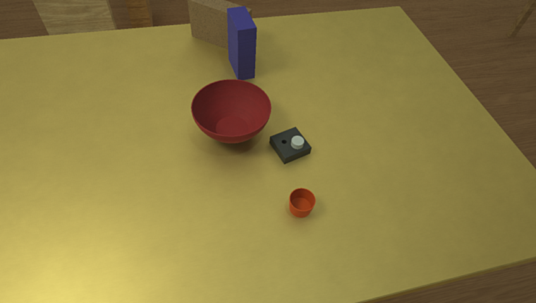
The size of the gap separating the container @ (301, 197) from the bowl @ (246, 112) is 13.5cm.
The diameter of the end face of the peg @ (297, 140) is 2.6cm.
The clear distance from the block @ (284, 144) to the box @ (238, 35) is 19.7cm.
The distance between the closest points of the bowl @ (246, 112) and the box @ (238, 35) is 7.4cm.
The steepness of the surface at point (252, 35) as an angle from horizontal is 90°.
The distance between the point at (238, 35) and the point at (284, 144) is 26.2cm.
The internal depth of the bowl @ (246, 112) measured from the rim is 6.9cm.
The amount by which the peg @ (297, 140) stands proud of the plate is 1.3cm.
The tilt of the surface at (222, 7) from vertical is 89°.
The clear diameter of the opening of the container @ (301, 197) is 4.6cm.
